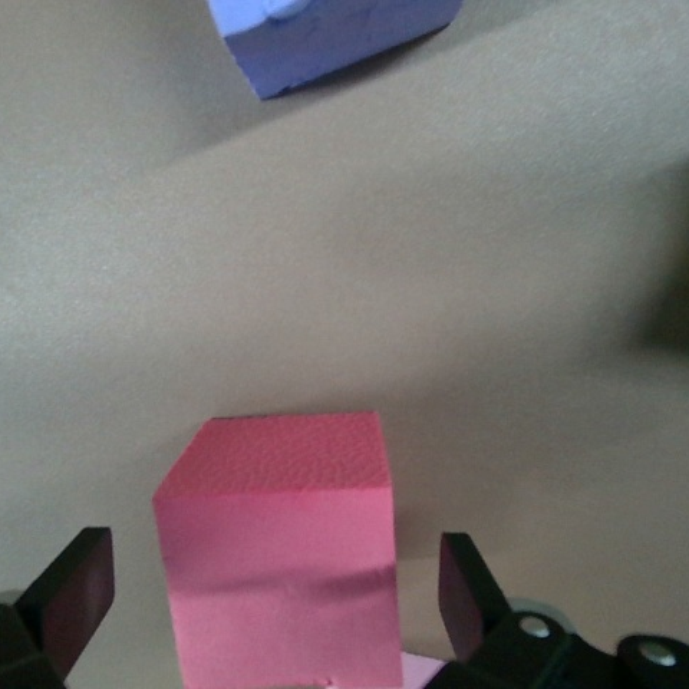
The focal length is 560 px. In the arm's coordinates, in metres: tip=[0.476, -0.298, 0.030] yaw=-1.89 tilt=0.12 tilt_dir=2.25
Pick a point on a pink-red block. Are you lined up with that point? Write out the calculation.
Pink-red block: at (276, 544)
Going straight down, the gripper lands at: (276, 560)
Gap right in the image ≈ 0.005 m
Gap up in the image ≈ 0.021 m
Image right, in the arm's axes = (cos(yaw), sin(yaw)) = (cos(-1.89), sin(-1.89)) = (-0.314, -0.949)
Image up, in the arm's axes = (-sin(yaw), cos(yaw)) = (0.949, -0.314)
Move = gap right × image right + gap up × image up = 0.005 × (-0.314, -0.949) + 0.021 × (0.949, -0.314) = (0.018, -0.011) m
New position = tip + move = (0.476, -0.298) + (0.018, -0.011) = (0.494, -0.309) m
Length of the move = √(0.018² + (-0.011)²) = 0.021 m
Lined up (within 0.02 m)? 0.021 ≥ 0.02, so no
